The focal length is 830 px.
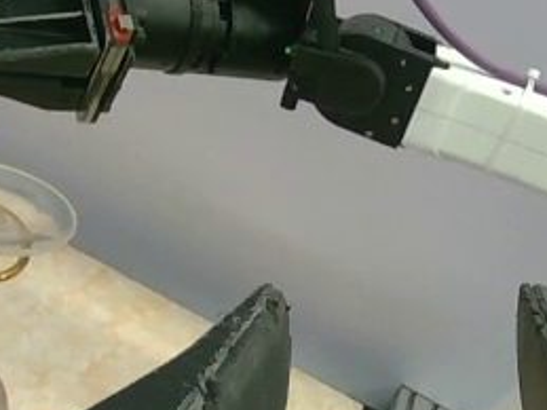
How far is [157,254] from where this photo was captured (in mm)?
980

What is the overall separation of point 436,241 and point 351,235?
0.093 meters

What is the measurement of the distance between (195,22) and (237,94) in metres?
0.427

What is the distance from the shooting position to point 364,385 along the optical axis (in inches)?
38.24

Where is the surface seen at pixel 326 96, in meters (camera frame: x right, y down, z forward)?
(0.031, -0.062, 0.471)

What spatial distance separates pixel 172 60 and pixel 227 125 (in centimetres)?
43.4

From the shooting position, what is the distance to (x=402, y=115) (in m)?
0.471

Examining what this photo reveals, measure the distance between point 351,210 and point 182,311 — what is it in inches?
8.41

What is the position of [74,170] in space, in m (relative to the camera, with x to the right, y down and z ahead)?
(-0.221, -0.040, 0.979)

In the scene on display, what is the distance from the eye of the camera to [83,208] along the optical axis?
99.3 centimetres

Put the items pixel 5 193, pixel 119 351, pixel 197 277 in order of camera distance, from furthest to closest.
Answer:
1. pixel 197 277
2. pixel 119 351
3. pixel 5 193

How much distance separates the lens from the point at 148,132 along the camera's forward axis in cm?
93.3

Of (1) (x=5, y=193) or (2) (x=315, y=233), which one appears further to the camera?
(2) (x=315, y=233)

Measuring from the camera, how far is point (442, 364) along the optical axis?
3.055 ft

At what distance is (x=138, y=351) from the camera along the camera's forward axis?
0.841 metres

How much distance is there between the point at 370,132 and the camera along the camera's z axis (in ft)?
1.570

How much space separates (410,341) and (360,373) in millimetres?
77

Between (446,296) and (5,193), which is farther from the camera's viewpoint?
(446,296)

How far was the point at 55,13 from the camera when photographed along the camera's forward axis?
43.3cm

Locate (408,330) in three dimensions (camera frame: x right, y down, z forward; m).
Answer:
(0.154, 0.143, 0.927)

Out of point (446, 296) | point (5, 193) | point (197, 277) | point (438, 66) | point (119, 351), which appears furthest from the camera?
point (197, 277)

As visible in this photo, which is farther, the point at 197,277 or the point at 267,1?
the point at 197,277

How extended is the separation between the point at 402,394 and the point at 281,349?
33.07 inches
